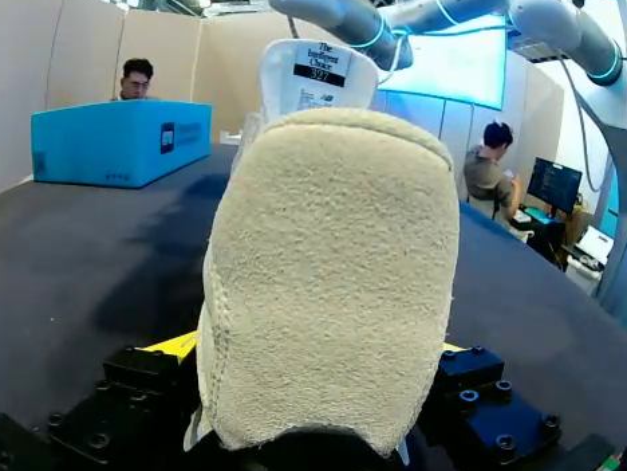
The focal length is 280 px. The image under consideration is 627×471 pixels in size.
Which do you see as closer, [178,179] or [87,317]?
[87,317]

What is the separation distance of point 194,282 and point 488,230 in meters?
0.448

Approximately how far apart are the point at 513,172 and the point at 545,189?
36.7cm

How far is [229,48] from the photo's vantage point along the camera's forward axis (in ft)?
6.818

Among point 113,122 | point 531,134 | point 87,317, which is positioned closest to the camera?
point 87,317

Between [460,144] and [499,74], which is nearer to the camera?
[499,74]

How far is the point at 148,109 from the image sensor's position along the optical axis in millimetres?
356

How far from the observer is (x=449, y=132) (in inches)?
75.51

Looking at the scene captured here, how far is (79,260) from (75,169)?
30.6cm

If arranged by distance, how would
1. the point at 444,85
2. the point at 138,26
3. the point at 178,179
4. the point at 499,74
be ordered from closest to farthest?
1. the point at 178,179
2. the point at 499,74
3. the point at 444,85
4. the point at 138,26

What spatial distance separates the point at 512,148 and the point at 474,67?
3.532ft

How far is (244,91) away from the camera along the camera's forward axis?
7.267 feet

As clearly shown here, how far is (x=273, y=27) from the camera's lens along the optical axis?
195.7 cm

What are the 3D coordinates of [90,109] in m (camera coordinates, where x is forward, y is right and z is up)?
(0.317, -0.359, 0.200)

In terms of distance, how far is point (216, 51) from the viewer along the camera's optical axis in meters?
2.099

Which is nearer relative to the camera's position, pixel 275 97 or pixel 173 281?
pixel 275 97

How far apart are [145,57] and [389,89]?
2079 millimetres

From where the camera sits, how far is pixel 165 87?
207.1cm

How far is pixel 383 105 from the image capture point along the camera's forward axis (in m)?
2.024

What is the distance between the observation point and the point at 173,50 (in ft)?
6.426

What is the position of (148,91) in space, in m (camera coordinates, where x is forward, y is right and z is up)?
(1.961, -1.461, 1.260)

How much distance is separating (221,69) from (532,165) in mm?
3010

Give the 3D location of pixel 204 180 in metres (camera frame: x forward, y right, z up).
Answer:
(0.471, -0.194, 0.097)
